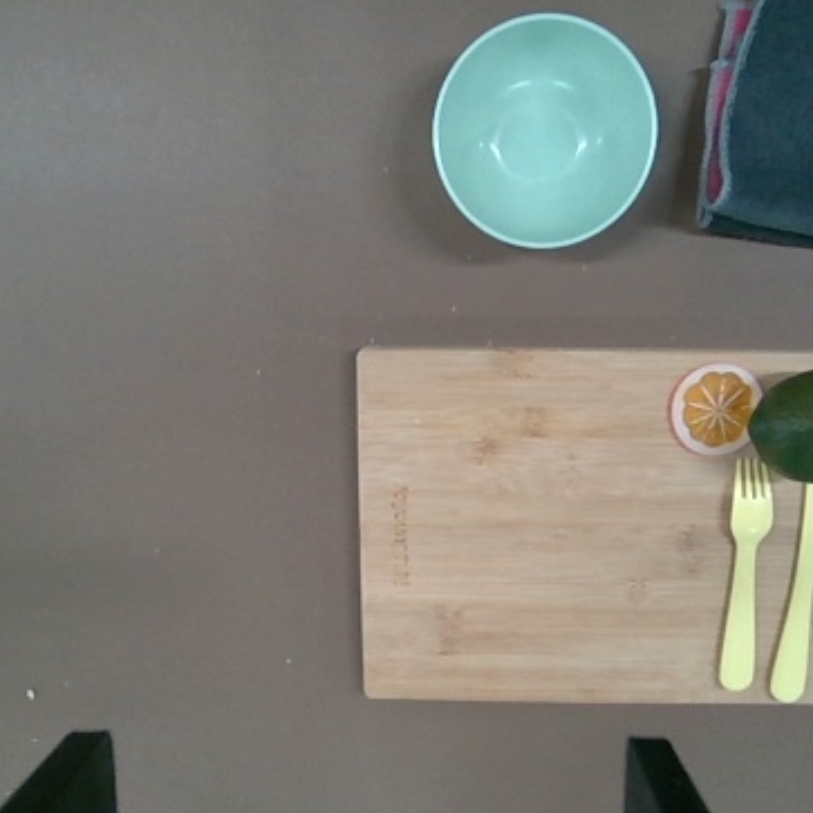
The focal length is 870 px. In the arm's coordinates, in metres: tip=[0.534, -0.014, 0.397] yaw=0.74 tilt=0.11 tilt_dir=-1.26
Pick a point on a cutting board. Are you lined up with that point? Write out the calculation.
Cutting board: pixel (547, 545)
Spot straight below the gripper: (439, 407)
Error right in the picture: about 0.069 m
Error up in the picture: about -0.092 m
Picture right, in the arm's axes = (cos(yaw), sin(yaw)) = (cos(0.74), sin(0.74)) = (0.738, 0.674)
Picture up, in the arm's axes = (-sin(yaw), cos(yaw)) = (-0.674, 0.738)
Move = error right * picture right + error up * picture up = 0.069 * (0.738, 0.674) + (-0.092) * (-0.674, 0.738) = (0.113, -0.021) m
Target = tip + move = (0.534, -0.014) + (0.113, -0.021) = (0.647, -0.035) m
Distance to move = sqrt(0.113^2 + (-0.021)^2) = 0.115 m
Lined up (within 0.02 m)? 0.115 >= 0.02, so no
